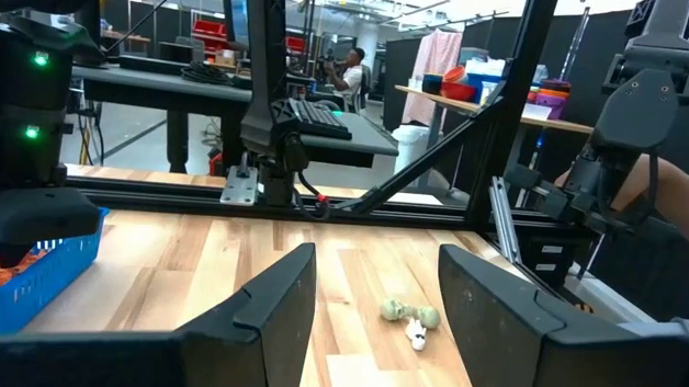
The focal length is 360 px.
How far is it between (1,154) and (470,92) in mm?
2554

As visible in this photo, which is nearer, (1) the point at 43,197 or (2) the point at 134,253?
(1) the point at 43,197

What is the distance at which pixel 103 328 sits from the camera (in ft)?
0.99

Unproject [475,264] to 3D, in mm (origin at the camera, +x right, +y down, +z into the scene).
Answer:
(33, 18, 89)

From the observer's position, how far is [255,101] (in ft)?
1.63

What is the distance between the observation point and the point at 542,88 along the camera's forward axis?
7.206 feet

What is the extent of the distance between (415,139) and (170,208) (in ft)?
10.15

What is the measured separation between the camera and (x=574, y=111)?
2.41 meters

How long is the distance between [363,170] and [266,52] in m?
0.55

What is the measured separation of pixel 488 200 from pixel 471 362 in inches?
22.67

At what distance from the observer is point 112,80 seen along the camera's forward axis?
77.8cm

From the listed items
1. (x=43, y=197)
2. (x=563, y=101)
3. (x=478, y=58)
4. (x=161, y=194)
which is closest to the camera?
(x=43, y=197)

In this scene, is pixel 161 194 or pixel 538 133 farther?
pixel 538 133

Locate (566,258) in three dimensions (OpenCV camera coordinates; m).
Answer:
(0.437, 0.127, 0.689)

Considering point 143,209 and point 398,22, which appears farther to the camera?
point 398,22

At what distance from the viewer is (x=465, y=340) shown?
0.09m

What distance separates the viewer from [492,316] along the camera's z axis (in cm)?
7.5

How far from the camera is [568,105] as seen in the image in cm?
245.9

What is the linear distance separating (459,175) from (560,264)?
10.100ft

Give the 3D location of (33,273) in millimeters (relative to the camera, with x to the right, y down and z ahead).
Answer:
(-249, 64, 283)

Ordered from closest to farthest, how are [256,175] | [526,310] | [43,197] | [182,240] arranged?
[526,310]
[43,197]
[182,240]
[256,175]

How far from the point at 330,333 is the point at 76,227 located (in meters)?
0.23

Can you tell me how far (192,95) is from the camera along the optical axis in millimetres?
811
